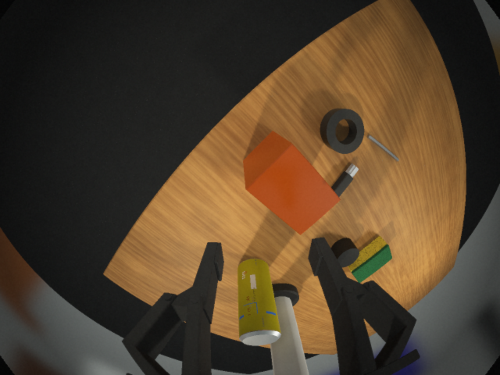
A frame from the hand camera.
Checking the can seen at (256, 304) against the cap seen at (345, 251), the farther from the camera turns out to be the cap.
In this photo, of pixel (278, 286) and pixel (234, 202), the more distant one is pixel (278, 286).
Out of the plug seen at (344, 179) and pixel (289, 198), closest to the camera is pixel (289, 198).
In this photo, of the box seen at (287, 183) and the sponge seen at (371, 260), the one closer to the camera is the box.
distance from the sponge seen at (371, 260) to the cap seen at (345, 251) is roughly 75 millimeters
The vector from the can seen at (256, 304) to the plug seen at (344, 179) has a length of 200 millimeters.
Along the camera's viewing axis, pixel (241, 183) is 237 millimeters out.
